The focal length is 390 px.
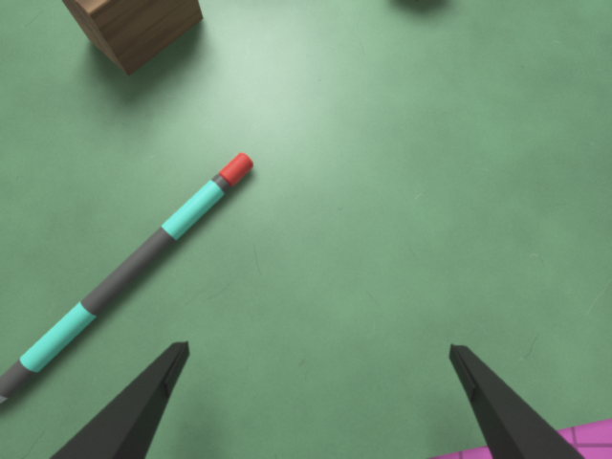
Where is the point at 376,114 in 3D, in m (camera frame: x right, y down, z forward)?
(0.032, -0.053, 0.178)

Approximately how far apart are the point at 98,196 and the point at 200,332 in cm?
7.2

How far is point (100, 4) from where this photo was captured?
0.147m

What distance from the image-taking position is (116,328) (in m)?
0.150

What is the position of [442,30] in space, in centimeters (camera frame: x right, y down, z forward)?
(6.7, -9.8, 19.2)

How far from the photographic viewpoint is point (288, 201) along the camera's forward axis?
0.165m

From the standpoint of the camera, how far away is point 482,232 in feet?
0.537

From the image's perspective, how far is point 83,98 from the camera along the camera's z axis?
17.6 centimetres

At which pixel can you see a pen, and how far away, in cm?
(120, 278), 14.7 cm

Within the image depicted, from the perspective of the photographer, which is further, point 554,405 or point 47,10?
point 47,10

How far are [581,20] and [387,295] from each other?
0.568ft

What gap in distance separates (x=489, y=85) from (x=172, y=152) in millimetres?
149

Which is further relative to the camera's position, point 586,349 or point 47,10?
point 47,10

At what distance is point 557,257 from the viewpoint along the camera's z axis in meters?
0.162

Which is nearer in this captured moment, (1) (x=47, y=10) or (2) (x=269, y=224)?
(2) (x=269, y=224)

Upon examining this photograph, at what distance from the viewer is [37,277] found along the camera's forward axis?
154mm

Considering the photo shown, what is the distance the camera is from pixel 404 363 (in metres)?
0.149

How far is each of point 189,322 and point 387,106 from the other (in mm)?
127
